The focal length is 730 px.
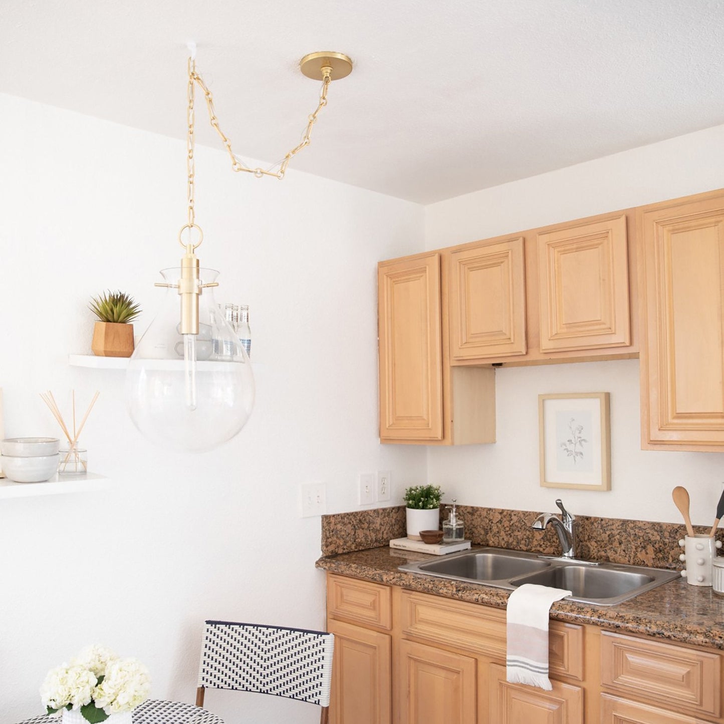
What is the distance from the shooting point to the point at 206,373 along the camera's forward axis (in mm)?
1146

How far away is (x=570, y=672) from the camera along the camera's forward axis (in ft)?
6.81

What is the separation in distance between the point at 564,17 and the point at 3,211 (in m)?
1.62

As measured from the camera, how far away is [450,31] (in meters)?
1.82

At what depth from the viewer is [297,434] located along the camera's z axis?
2820 mm

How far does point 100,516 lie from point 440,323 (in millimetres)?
1411

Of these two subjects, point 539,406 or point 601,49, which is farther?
point 539,406

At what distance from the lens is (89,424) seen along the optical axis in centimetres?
226

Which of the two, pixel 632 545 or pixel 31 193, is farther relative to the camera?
pixel 632 545

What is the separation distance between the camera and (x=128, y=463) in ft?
7.70

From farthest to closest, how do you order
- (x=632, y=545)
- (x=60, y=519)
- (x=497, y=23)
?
1. (x=632, y=545)
2. (x=60, y=519)
3. (x=497, y=23)

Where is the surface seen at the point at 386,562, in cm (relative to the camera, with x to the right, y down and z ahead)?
(9, 75, 272)

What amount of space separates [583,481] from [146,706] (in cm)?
168

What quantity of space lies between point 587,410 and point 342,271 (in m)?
1.11

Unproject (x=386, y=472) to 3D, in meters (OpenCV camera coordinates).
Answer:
(0.10, 0.47, 3.13)

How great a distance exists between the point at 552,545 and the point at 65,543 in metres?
1.75

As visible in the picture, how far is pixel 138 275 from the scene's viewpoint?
95.1 inches

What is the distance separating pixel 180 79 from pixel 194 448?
1.31 metres

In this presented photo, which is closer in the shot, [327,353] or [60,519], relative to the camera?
[60,519]

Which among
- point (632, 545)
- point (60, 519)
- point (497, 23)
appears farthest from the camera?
point (632, 545)

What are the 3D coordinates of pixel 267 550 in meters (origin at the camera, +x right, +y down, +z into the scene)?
(-0.35, 0.69, 2.69)

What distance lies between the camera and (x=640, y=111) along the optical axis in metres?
2.32

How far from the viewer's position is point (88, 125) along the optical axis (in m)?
2.32
